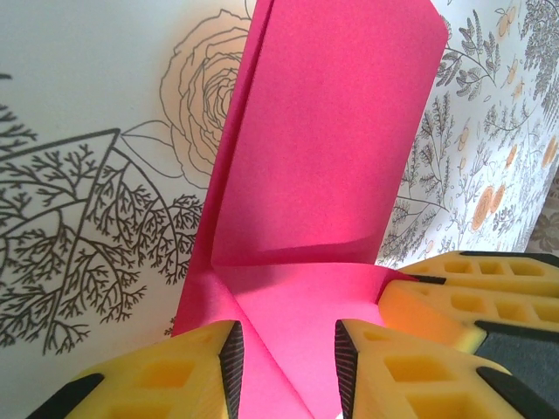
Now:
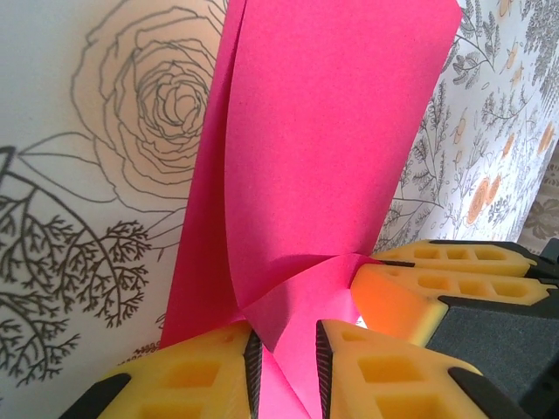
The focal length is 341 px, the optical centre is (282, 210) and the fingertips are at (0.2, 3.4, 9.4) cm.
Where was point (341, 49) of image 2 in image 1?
[350, 56]
